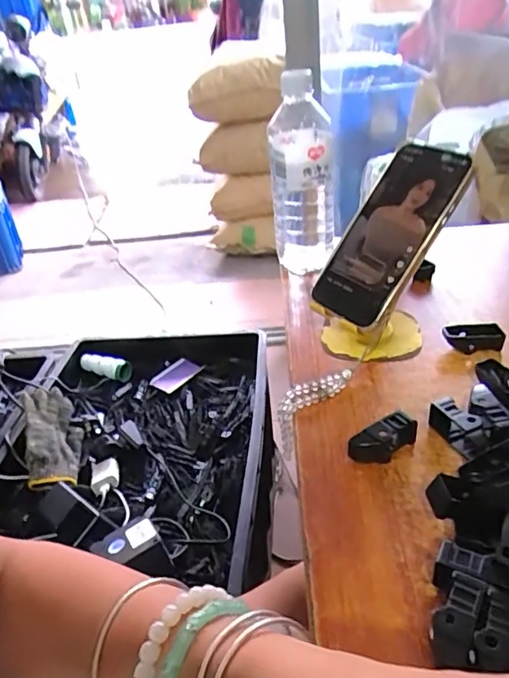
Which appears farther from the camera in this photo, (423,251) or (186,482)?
(186,482)

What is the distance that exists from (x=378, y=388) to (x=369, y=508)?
0.125 meters

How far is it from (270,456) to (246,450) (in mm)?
324

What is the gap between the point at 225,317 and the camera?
1831 millimetres

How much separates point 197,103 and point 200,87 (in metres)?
0.100

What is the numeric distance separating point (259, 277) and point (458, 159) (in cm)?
145.6

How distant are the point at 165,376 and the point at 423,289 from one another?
24.04 inches

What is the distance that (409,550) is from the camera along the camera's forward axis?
31.0cm

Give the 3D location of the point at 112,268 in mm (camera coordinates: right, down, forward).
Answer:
(-587, -291, 2170)

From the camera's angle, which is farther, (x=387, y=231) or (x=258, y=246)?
(x=258, y=246)

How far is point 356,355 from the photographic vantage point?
47.7 cm

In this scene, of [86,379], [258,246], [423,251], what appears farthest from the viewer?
[258,246]

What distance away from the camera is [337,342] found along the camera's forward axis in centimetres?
49.6

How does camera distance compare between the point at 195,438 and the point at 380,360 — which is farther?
the point at 195,438

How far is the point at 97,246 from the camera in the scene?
2.360 metres

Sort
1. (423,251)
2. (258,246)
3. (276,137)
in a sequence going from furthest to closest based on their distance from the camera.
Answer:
(258,246)
(276,137)
(423,251)

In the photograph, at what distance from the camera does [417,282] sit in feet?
1.887

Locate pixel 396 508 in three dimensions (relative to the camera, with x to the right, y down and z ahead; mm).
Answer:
(90, 109, 336)

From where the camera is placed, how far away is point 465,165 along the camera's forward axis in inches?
16.90

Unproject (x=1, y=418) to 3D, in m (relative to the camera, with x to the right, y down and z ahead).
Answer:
(-0.476, 0.149, 0.989)

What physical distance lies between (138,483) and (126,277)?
140.2 centimetres

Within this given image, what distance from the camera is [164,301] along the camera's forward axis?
1966 mm

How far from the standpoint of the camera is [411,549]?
1.018ft
